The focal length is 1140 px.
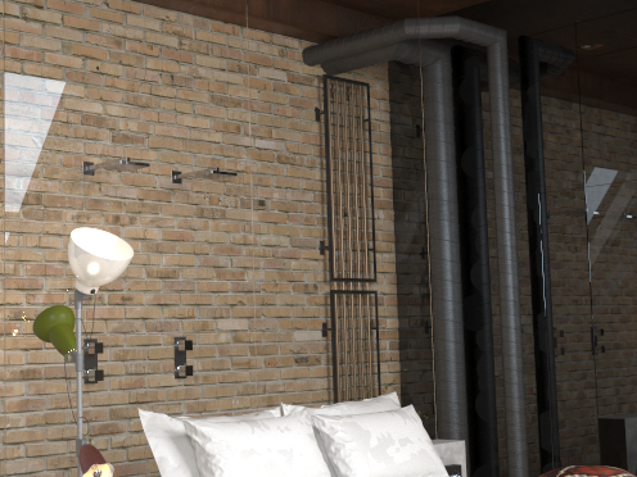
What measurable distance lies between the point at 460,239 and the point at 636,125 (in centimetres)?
150

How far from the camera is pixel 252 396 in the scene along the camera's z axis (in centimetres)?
575

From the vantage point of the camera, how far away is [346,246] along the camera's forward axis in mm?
6334

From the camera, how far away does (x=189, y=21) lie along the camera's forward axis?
5673 millimetres

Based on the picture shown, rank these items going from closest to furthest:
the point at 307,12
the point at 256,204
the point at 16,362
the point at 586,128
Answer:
1. the point at 16,362
2. the point at 256,204
3. the point at 307,12
4. the point at 586,128

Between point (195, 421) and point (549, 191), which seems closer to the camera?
point (195, 421)

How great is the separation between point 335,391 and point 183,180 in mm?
1481

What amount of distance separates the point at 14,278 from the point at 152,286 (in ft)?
2.37

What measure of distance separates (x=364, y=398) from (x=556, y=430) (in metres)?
1.56

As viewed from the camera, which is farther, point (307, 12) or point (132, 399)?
point (307, 12)

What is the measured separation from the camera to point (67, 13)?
17.0ft

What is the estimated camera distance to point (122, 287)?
5254 millimetres

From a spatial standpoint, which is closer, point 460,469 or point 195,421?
point 195,421

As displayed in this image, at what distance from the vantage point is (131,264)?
5299 mm

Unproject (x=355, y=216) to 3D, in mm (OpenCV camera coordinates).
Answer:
(206, -127, 6405)

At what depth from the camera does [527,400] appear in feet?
24.2

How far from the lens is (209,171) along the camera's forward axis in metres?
5.68

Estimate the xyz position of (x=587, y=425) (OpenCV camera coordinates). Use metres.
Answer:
(1.66, 1.15, 7.04)

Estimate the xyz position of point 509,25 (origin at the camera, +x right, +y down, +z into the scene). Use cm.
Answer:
(127, -143, 758)

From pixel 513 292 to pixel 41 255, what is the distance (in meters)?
3.32

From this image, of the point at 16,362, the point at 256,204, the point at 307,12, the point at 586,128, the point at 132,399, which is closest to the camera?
the point at 16,362

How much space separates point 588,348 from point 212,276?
105 inches

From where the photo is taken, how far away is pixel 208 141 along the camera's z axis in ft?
18.7
